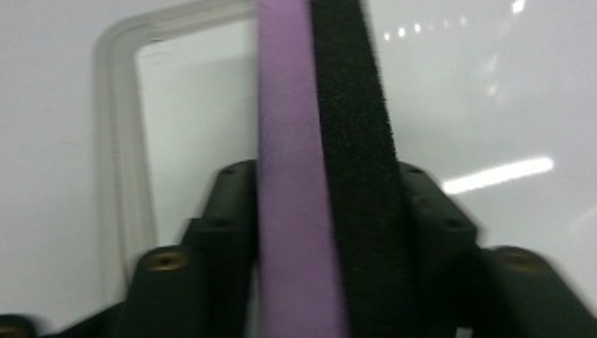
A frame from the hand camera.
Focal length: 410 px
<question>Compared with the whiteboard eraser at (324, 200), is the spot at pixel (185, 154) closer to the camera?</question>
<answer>No</answer>
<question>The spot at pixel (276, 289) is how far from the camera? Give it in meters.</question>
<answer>0.072 m</answer>
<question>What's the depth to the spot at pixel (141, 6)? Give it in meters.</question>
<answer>0.194 m</answer>
